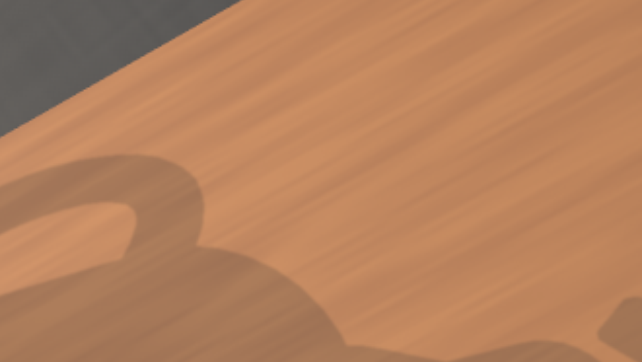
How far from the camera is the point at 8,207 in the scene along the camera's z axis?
191 mm

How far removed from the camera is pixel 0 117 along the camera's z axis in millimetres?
196

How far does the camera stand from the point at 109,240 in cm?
18.9

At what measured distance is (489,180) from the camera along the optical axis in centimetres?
19.0

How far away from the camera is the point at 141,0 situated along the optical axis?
20.1cm

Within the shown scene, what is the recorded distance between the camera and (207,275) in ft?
0.613
